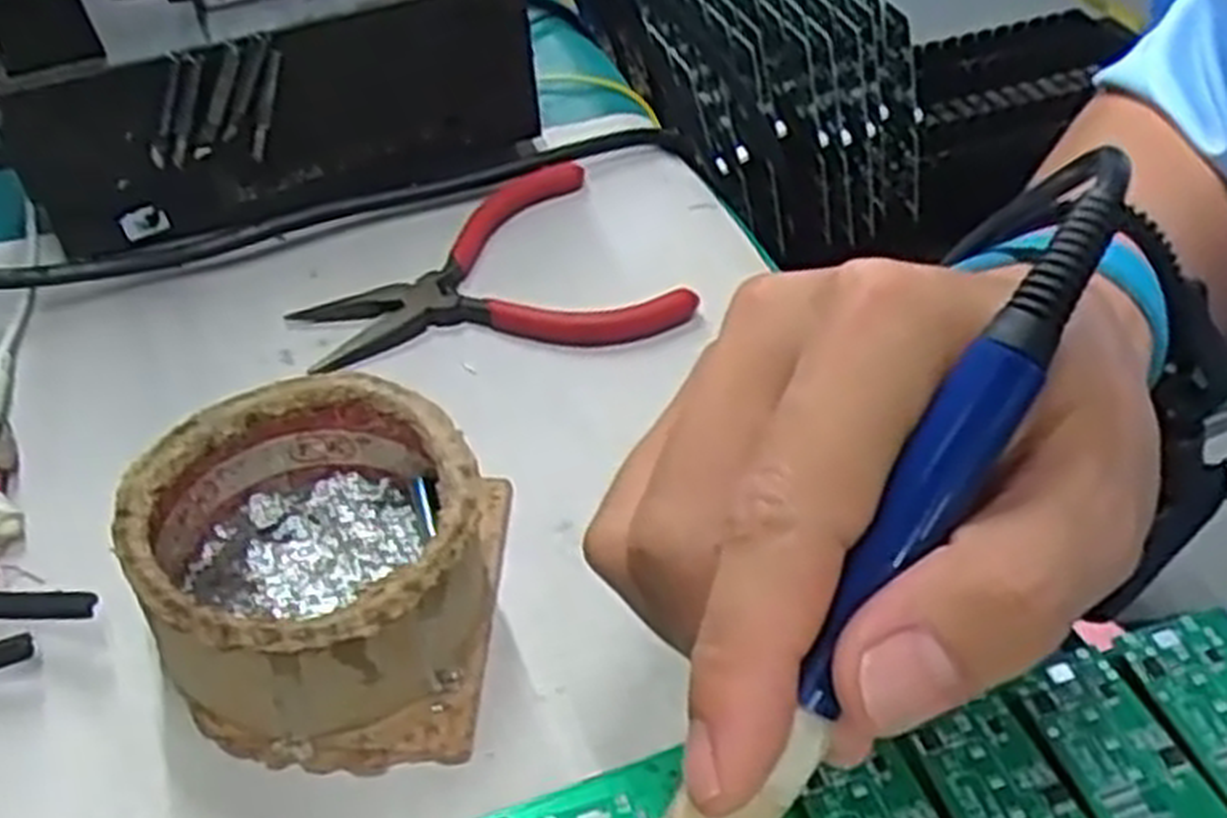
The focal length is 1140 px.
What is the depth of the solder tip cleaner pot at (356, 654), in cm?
28.2
